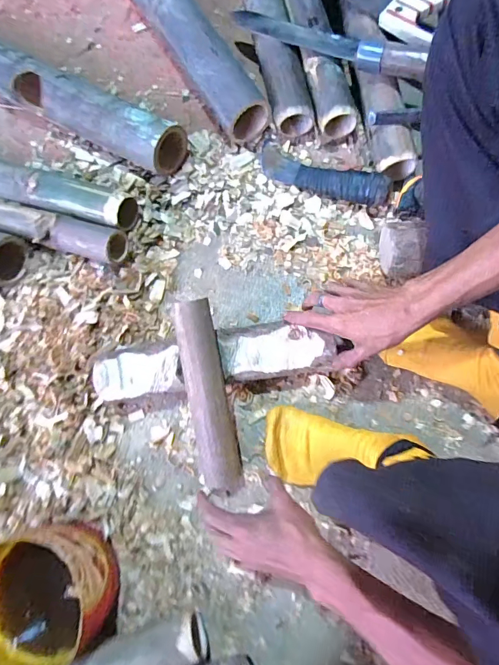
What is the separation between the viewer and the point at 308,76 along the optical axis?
1.973 ft

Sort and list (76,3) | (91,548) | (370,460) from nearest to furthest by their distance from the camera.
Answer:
(370,460) → (91,548) → (76,3)

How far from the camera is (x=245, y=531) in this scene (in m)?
0.41

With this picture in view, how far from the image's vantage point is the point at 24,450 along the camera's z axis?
584 mm

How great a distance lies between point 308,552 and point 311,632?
20.3cm

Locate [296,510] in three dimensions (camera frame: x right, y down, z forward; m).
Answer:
(0.048, 0.172, 0.409)

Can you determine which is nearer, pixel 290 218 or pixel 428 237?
pixel 428 237

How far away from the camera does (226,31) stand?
2.241 feet

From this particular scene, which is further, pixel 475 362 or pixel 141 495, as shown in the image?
pixel 141 495

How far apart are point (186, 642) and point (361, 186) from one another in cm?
60.1

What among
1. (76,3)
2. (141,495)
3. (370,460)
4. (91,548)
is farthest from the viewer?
(76,3)

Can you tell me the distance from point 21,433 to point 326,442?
0.41 m

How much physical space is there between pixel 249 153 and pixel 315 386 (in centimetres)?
36.6

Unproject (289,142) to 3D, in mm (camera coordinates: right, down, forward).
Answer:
(65, -290, 621)

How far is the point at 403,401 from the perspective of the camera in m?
0.54

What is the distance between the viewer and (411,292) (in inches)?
16.06

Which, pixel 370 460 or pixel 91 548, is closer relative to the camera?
pixel 370 460

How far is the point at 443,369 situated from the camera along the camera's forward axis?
1.631 ft

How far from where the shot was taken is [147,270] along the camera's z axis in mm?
615

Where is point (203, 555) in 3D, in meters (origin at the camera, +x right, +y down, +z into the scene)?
(-0.054, 0.281, 0.542)

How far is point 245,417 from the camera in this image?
566mm

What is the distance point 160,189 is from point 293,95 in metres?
0.24

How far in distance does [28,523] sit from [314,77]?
72.1 cm
